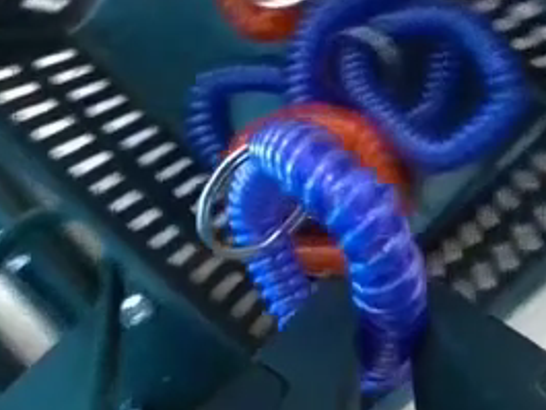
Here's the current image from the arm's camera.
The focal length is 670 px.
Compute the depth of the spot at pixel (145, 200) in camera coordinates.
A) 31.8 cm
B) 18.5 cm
B)
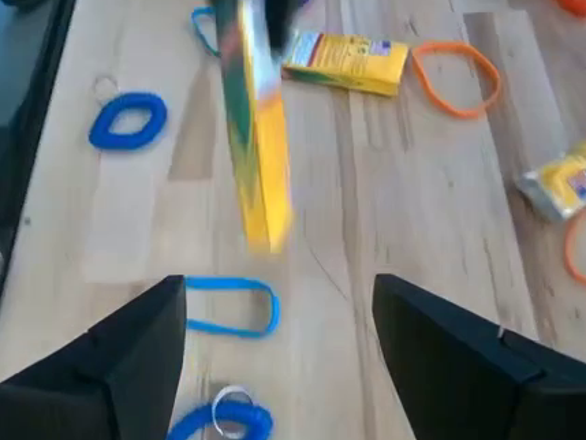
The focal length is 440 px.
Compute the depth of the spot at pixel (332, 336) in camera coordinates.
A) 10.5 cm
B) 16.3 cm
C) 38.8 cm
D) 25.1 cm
D)
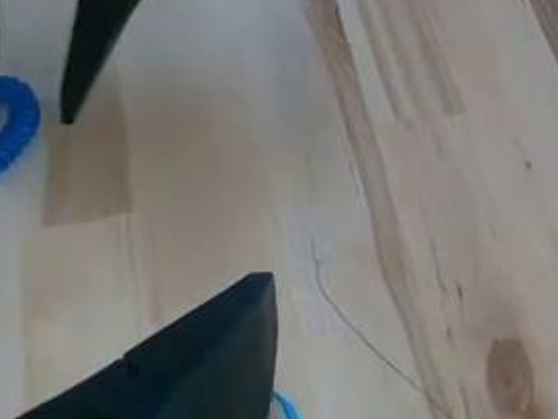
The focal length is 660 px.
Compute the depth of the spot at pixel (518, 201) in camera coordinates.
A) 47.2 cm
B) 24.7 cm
B)
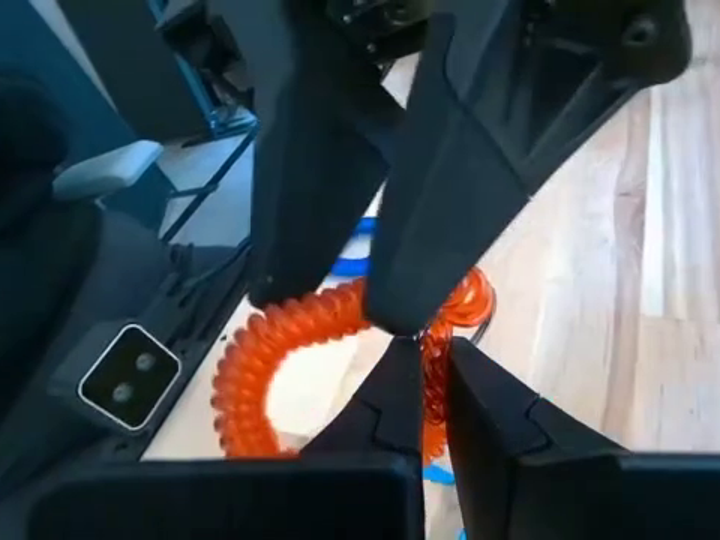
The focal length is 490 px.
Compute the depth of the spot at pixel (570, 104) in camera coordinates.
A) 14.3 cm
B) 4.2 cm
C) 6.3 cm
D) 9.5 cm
D)
